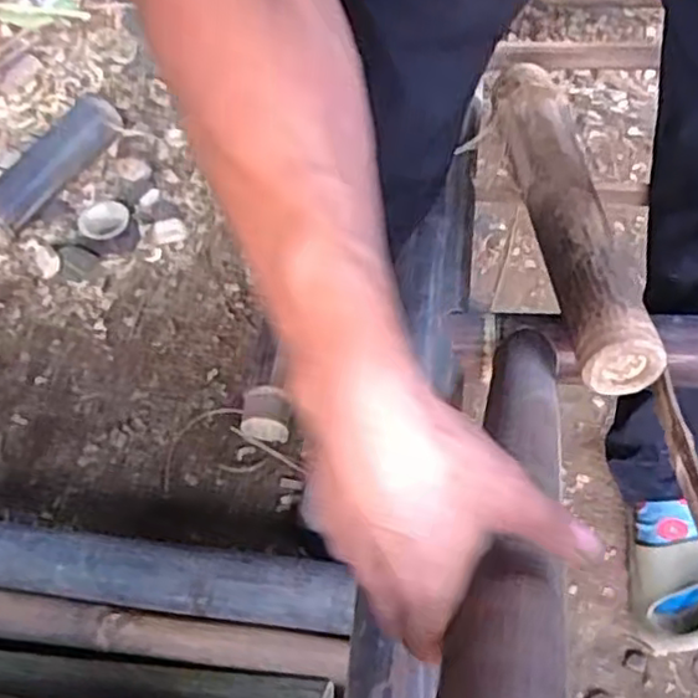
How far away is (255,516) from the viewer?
0.940 metres

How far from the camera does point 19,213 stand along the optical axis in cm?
129.1

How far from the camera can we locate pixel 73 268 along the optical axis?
1.246 metres

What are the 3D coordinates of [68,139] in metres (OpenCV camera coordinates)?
(-0.419, -0.310, 1.351)

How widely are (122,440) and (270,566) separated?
0.351 m

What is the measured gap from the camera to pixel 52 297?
4.007 ft

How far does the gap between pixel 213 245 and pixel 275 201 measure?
948 millimetres

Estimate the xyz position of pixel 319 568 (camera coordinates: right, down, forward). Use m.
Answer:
(-0.025, 0.222, 0.765)

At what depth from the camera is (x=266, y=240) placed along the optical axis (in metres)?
0.316

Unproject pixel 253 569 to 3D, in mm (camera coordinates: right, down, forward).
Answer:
(-90, 225, 778)

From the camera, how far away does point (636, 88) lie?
132.9 cm

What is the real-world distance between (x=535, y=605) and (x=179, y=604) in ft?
1.777

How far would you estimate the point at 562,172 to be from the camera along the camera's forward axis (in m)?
0.679

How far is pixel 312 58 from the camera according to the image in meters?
0.335

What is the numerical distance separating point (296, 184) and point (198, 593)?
0.567 meters

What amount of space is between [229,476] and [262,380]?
0.413ft

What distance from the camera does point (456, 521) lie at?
30.1 cm

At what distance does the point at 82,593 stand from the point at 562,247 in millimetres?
573
